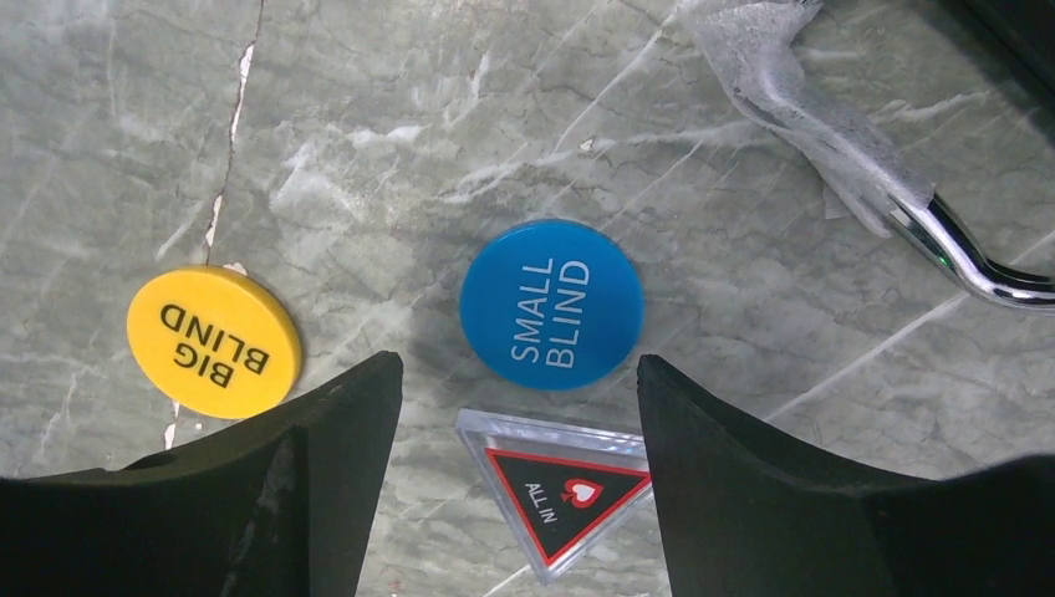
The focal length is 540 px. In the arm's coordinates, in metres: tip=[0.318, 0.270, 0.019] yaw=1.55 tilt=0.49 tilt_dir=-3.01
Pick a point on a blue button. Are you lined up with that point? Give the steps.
Blue button: pixel (551, 291)
Where the gripper would land: (518, 355)
Offset right in the image ≈ 0.009 m
Offset up in the image ≈ 0.020 m
Image right, in the arm's axes = (cos(yaw), sin(yaw)) = (cos(1.55), sin(1.55)) = (0.021, 1.000)
Image up, in the arm's axes = (-sin(yaw), cos(yaw)) = (-1.000, 0.021)
Move = offset right * image right + offset up * image up = 0.009 * (0.021, 1.000) + 0.020 * (-1.000, 0.021) = (-0.020, 0.009) m
Goal = tip + move = (0.318, 0.270) + (-0.020, 0.009) = (0.298, 0.279) m
Length of the move = sqrt((-0.020)^2 + 0.009^2) = 0.022 m
Lined up (within 0.02 m)? 0.022 >= 0.02, so no
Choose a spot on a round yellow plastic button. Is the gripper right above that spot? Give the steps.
Round yellow plastic button: pixel (214, 341)
Where the gripper would land: (518, 355)
Offset right in the image ≈ -0.090 m
Offset up in the image ≈ 0.002 m
Image right, in the arm's axes = (cos(yaw), sin(yaw)) = (cos(1.55), sin(1.55)) = (0.021, 1.000)
Image up, in the arm's axes = (-sin(yaw), cos(yaw)) = (-1.000, 0.021)
Move = offset right * image right + offset up * image up = -0.090 * (0.021, 1.000) + 0.002 * (-1.000, 0.021) = (-0.004, -0.090) m
Goal = tip + move = (0.318, 0.270) + (-0.004, -0.090) = (0.314, 0.180) m
Length of the move = sqrt((-0.004)^2 + (-0.090)^2) = 0.090 m
Lined up (within 0.02 m)? 0.090 >= 0.02, so no
